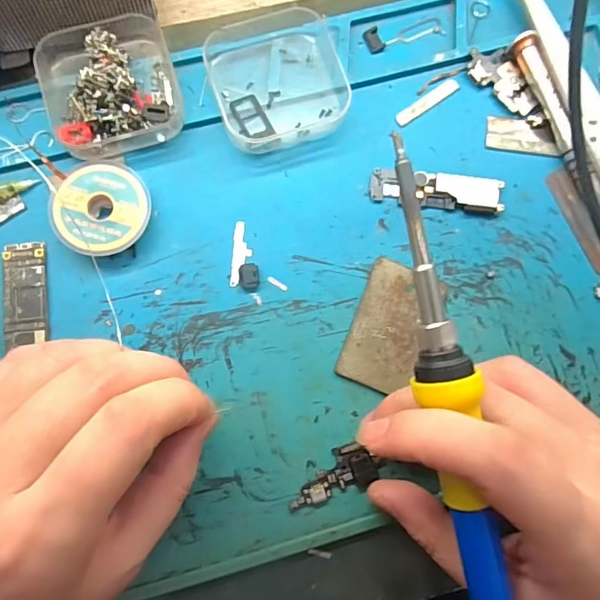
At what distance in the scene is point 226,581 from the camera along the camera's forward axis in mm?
198

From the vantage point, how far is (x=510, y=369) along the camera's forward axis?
0.598 feet

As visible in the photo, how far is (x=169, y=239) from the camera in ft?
0.74

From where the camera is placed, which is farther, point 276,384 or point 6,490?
point 276,384

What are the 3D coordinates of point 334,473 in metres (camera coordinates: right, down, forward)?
(0.015, 0.078, 0.209)

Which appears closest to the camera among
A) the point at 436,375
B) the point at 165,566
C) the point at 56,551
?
the point at 56,551

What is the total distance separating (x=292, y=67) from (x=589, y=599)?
0.25 metres

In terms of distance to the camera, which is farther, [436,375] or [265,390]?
[265,390]

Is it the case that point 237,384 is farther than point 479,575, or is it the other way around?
point 237,384

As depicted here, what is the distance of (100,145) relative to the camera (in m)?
0.22

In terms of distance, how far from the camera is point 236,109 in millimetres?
235

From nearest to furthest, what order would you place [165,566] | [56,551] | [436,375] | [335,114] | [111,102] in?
1. [56,551]
2. [436,375]
3. [165,566]
4. [111,102]
5. [335,114]

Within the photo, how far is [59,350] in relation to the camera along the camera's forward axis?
0.15 metres

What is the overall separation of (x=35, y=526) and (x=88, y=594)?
4.4 centimetres

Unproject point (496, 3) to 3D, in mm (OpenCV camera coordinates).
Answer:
(104, -158, 264)

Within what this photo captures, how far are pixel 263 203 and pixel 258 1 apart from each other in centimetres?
11.9

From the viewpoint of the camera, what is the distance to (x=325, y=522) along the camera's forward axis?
8.07 inches

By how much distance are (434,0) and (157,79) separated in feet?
0.51

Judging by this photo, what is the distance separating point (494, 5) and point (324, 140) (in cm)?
12.3

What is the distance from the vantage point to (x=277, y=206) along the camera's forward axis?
0.23 meters

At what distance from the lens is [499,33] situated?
0.851 feet

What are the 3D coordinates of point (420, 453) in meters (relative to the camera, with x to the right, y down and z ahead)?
(0.037, 0.048, 0.147)

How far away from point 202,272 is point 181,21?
0.14 meters
